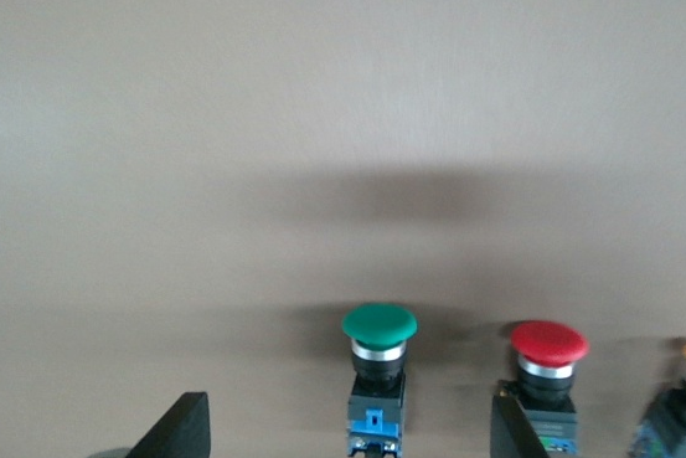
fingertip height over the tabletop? The tips are 11.4 centimetres up.
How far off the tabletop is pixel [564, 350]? It's 2.5 centimetres up.
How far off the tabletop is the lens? The camera is at 26.2 centimetres.
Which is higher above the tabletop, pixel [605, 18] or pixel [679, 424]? It's pixel [679, 424].
